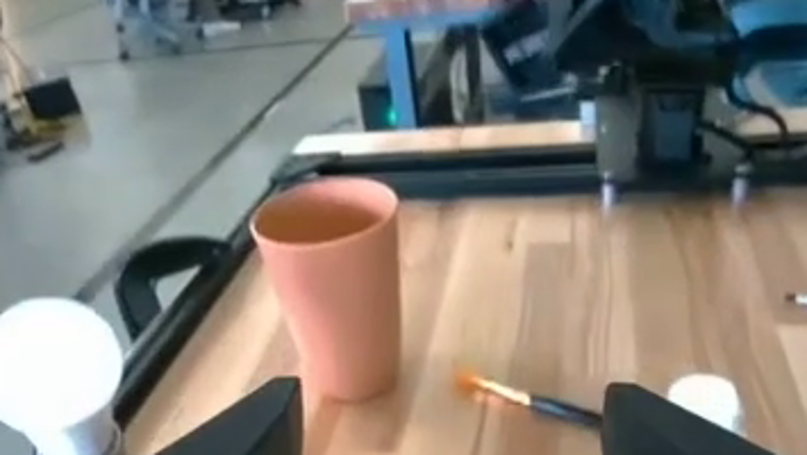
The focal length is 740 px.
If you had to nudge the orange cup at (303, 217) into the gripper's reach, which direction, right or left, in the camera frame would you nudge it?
right
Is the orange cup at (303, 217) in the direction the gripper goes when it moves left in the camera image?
yes
